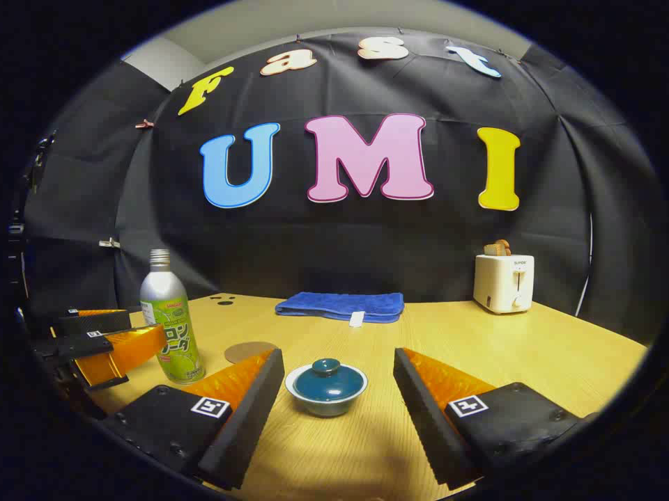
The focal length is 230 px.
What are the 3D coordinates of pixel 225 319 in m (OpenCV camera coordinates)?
(-0.293, 0.208, 0.520)

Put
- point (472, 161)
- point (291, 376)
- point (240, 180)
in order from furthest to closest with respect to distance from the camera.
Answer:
point (240, 180), point (472, 161), point (291, 376)

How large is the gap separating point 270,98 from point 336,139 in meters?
0.347

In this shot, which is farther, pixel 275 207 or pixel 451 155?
pixel 275 207

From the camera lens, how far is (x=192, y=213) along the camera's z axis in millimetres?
763

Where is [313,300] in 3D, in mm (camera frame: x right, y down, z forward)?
(-64, 174, 671)

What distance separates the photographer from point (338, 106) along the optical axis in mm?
582

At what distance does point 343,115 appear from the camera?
586 mm

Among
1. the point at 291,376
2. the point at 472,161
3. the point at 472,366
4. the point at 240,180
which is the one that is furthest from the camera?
the point at 240,180

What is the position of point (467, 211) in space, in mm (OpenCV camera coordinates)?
(399, -135, 578)

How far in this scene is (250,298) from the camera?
771 mm

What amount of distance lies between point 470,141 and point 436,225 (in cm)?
33.6

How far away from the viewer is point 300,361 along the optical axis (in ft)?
1.033

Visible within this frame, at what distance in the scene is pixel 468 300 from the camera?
630 mm

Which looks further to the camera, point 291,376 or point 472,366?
point 472,366

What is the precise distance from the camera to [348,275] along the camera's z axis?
2.311ft

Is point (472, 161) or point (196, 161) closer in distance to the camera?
point (472, 161)

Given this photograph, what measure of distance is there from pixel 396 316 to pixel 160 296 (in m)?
0.500

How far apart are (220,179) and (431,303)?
875mm

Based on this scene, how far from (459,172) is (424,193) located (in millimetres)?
142

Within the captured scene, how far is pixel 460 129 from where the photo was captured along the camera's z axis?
1.688 ft

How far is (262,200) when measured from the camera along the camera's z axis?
699 mm

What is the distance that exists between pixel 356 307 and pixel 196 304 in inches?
22.00
